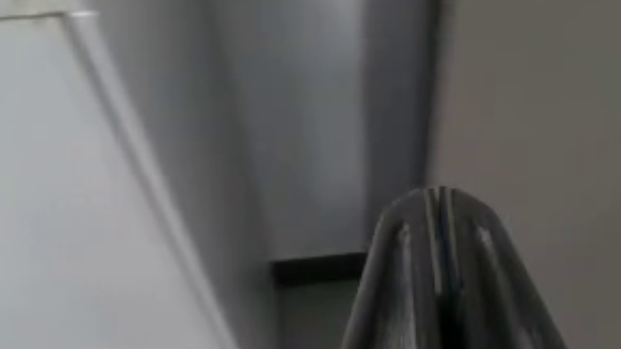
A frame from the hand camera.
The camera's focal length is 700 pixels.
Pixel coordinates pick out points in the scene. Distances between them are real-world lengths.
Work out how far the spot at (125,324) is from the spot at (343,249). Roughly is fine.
About 59 cm
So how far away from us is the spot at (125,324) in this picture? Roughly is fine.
About 68 cm
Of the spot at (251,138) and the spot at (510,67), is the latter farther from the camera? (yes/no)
No
